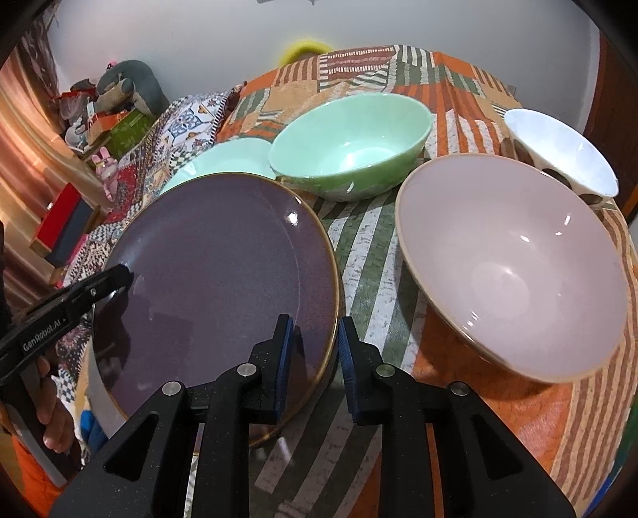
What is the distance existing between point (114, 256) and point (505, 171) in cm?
31.1

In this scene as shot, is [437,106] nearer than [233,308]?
No

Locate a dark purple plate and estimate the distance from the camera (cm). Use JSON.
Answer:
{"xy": [219, 279], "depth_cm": 15.4}

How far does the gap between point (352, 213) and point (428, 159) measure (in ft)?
0.30

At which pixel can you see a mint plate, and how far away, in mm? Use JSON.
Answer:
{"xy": [223, 159], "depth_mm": 297}

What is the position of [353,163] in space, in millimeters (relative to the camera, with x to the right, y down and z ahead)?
(40, -98, 223)

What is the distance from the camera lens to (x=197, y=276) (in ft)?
0.52

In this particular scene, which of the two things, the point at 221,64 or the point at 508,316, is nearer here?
the point at 508,316

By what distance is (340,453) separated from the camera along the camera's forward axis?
102mm

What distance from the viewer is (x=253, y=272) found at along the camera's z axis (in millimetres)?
150

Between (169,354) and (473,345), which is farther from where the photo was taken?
(169,354)

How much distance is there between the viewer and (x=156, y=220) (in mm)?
174

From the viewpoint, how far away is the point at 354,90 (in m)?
0.39

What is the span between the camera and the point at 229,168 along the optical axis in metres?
0.29

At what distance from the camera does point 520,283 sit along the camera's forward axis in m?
0.12

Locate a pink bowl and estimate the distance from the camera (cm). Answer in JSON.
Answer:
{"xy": [510, 263], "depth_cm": 12.5}

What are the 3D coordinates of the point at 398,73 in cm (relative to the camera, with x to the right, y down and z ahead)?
(18.1, -40.2, 37.8)

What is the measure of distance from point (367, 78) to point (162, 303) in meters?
0.54

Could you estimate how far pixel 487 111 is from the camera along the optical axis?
25.2 cm

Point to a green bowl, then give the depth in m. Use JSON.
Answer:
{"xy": [350, 147], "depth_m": 0.228}

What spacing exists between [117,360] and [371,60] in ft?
2.31

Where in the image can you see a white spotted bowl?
(558, 155)
